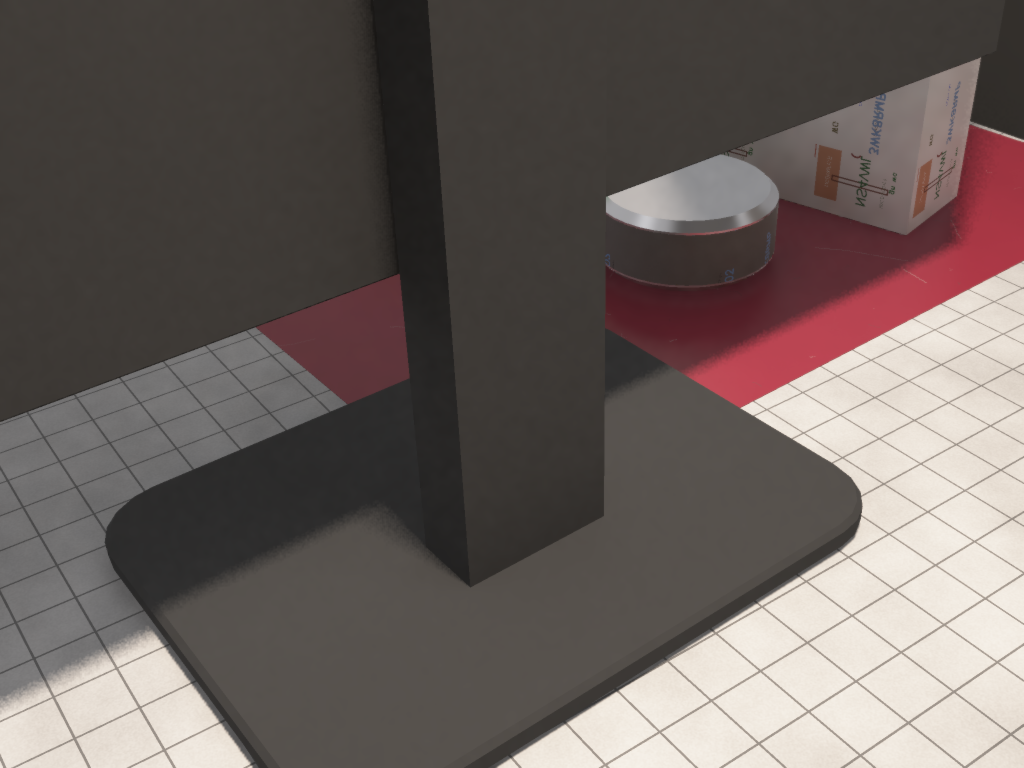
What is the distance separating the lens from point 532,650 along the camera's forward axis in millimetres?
368

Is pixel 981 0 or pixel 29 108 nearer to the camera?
pixel 29 108

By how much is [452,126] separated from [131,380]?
0.854ft

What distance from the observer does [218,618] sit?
384 millimetres

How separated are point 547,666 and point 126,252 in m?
0.17

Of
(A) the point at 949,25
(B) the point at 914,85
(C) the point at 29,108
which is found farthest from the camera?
(B) the point at 914,85

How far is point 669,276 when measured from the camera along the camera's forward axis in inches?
21.90

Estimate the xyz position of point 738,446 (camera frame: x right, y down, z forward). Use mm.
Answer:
(81, 22, 448)

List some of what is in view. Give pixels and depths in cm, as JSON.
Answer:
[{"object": "can", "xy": [694, 226], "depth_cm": 54.4}]

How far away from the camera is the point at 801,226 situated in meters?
0.61

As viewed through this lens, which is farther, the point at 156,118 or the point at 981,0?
the point at 981,0

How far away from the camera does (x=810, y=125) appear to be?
608 millimetres

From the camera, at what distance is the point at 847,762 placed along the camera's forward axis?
342 mm

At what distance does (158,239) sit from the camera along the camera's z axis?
304mm

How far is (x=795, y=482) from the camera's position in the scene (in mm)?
429

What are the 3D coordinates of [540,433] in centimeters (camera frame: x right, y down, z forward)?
(0.9, 1.5, 38.0)

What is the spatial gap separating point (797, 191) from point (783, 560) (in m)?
0.28

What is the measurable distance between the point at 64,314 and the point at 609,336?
26.2 cm
